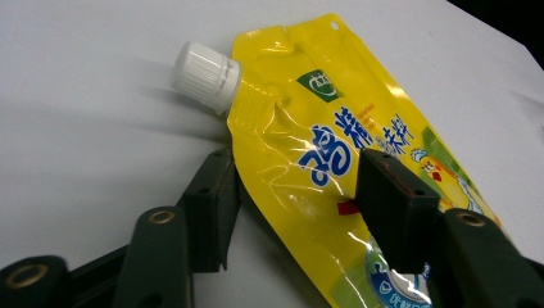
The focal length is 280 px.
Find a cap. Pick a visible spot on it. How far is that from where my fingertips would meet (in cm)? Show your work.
Where the fingertips would meet: at (295, 172), depth ≈ 11.4 cm
Cap: at (204, 80), depth ≈ 10.5 cm
Ahead = object depth − fingertip depth = 10.5 − 11.4 = -0.9 cm
Right of the fingertips ≈ -3.5 cm
Down from the fingertips ≈ -3.5 cm
Distance = √(ahead² + right² + down²) = √((-0.9)² + (-3.5)² + (-3.5)²) = 5.0 cm
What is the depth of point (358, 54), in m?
0.185
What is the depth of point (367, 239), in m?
0.092
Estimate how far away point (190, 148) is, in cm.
11.1
